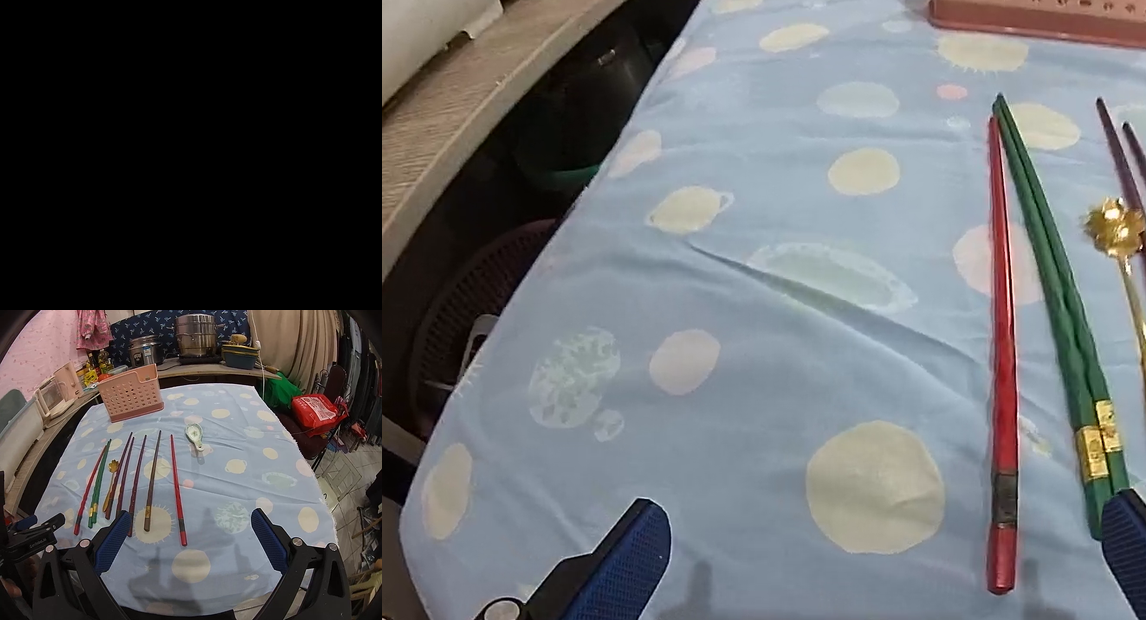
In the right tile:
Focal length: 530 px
> Which has more distance from the camera: the red chopstick at (1003, 352) or the spot at (433, 378)?
The spot at (433, 378).
> Compute the depth of the gold flower-bowled spoon at (1137, 318) in camera coordinates. No need to be exact.
18cm.
> how far is it the table at (725, 267) to the gold flower-bowled spoon at (1137, 318)
No need to be exact.
18cm.
> which one is more distant the table at (725, 267) or the spot at (751, 394)
The table at (725, 267).
